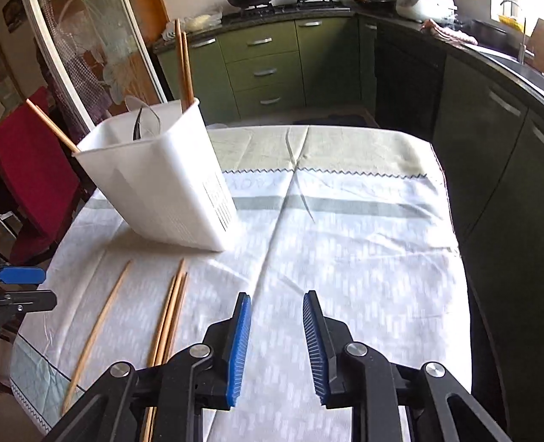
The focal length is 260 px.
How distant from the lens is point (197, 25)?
52.93 inches

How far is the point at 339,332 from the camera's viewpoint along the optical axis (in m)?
0.093

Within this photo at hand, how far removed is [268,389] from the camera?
0.189 meters

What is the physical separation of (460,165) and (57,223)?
1.675 meters

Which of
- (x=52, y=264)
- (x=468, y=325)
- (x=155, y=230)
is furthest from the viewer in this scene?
(x=52, y=264)

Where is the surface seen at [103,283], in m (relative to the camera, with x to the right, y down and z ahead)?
(-0.227, 0.081, 0.292)

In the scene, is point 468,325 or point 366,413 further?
point 468,325

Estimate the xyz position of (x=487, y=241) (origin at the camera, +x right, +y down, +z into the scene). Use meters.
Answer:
(0.734, 0.056, 0.667)

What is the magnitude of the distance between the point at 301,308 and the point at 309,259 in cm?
5.3

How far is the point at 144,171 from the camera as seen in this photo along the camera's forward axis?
198 mm

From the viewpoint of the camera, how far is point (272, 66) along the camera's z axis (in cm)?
147.9

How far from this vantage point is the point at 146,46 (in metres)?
1.215

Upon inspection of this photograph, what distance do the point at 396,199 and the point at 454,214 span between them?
82.0 centimetres

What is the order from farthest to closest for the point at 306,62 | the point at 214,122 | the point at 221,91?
the point at 214,122 > the point at 221,91 > the point at 306,62

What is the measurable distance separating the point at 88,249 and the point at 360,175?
0.420m

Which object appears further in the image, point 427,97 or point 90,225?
point 427,97

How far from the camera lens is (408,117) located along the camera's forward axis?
107.9 centimetres

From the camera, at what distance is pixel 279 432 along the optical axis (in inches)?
6.40

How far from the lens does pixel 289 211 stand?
0.310 metres

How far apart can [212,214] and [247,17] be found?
1.728m

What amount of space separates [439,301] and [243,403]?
8.02 inches

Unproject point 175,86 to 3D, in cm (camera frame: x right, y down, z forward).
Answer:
(-63.7, -91.0, 150.4)

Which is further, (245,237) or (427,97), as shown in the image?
(427,97)
